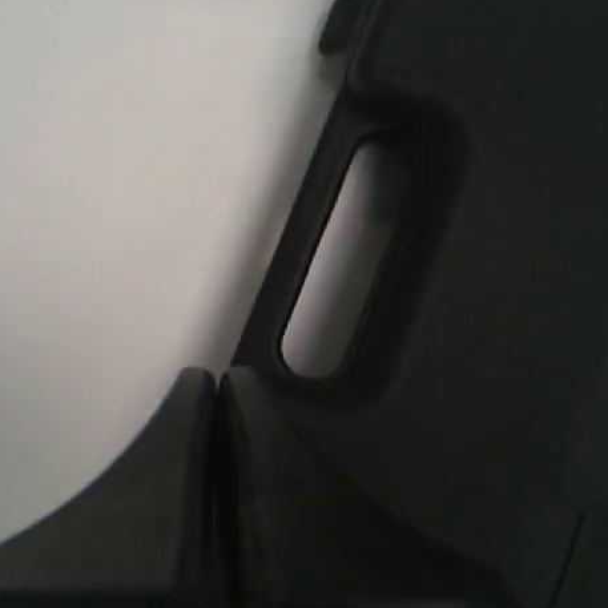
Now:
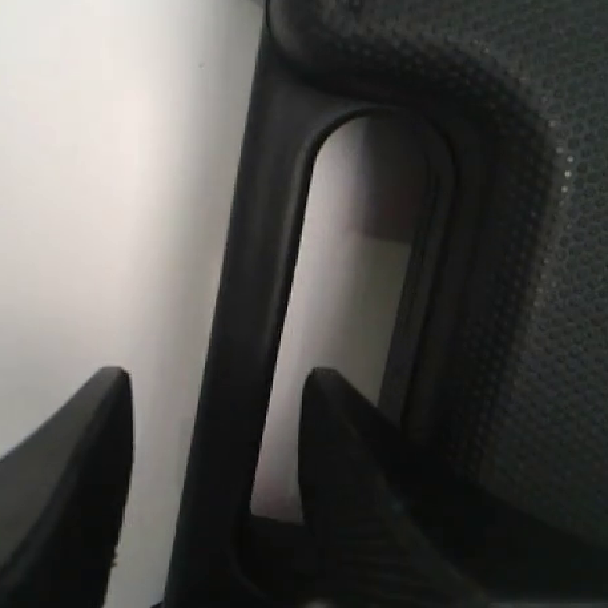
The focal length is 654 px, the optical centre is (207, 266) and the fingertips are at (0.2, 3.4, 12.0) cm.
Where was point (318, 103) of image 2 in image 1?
[361, 123]
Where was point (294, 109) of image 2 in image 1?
[347, 126]
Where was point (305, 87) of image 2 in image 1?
[356, 113]
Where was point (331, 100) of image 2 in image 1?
[369, 121]
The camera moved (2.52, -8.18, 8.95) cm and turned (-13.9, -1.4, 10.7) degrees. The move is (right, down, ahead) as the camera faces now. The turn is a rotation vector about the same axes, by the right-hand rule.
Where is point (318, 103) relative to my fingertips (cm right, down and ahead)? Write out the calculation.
Match in image 1: (361, 123)
Lens distortion: small
Corrected for the turn = (361, 123) rotated by (13.9, 1.4, -10.7) degrees = (345, -89)
Shift in y = -89 - 103 = -192 px
Pixels from centre = -89 - 266 = -355 px
Depth = (focal length · move down - pixels from centre · move ahead) / shift = (654 · (-8.18) - (-355) · 8.95) / (-192) = (-5349.72 - (-3177.25)) / (-192) = -2172.47 / (-192) = 11.3 cm
Right of the camera = (x - centre x) · depth / focal length = (318 - 207) · 11.3 / 654 = 1.9 cm
Down from the camera = (y - centre y) · depth / focal length = (103 - 266) · 11.3 / 654 = -2.8 cm
From the fingertips = (right, down, depth) - fingertips = (1.9, -2.8, 11.3) - (0.2, 3.4, 12.0) = (1.7, -6.2, -0.7) cm
If I closed now, would that point be between the fingertips? no
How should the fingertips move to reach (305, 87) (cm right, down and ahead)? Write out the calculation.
Match in image 1: (356, 113)
Lens distortion: small
Corrected for the turn = (356, 113) rotated by (13.9, 1.4, -10.7) degrees = (338, -99)
Shift in y = -99 - 87 = -186 px
Pixels from centre = -99 - 266 = -365 px
Depth = (focal length · move down - pixels from centre · move ahead) / shift = (654 · (-8.18) - (-365) · 8.95) / (-186) = (-5349.72 - (-3266.75)) / (-186) = -2082.97 / (-186) = 11.2 cm
Right of the camera = (x - centre x) · depth / focal length = (305 - 207) · 11.2 / 654 = 1.7 cm
Down from the camera = (y - centre y) · depth / focal length = (87 - 266) · 11.2 / 654 = -3.1 cm
From the fingertips = (right, down, depth) - fingertips = (1.7, -3.1, 11.2) - (0.2, 3.4, 12.0) = (1.5, -6.5, -0.8) cm
If I closed now, would that point be between the fingertips? no
